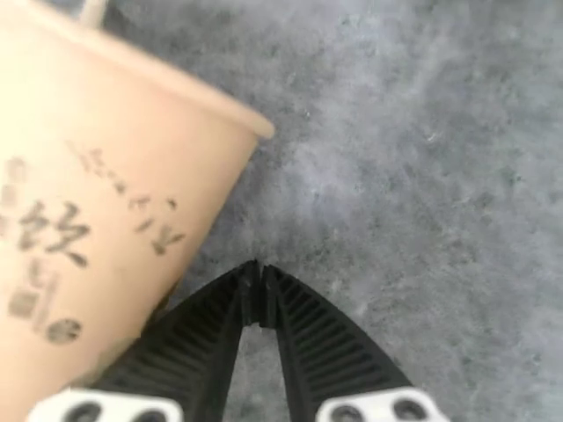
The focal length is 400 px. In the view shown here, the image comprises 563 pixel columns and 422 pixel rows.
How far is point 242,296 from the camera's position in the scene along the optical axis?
0.366ft

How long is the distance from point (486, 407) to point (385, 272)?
55mm

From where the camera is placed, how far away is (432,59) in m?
0.12

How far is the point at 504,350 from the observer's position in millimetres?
127

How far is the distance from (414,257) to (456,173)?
2.9 centimetres

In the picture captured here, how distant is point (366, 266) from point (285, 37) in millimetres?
75

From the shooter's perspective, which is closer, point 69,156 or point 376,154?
point 69,156

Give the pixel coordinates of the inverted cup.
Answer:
[98, 212]

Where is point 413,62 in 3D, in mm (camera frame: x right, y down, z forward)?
(41, -44, 122)

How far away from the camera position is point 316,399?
0.08m

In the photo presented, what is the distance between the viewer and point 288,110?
0.12 m

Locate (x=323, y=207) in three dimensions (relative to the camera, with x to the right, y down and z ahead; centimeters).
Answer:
(1.4, 0.0, 12.4)

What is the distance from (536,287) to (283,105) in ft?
0.32

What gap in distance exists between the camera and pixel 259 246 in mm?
125

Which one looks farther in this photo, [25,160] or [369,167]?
[369,167]

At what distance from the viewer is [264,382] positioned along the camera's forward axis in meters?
0.13

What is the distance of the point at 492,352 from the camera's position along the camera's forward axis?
12.7 centimetres
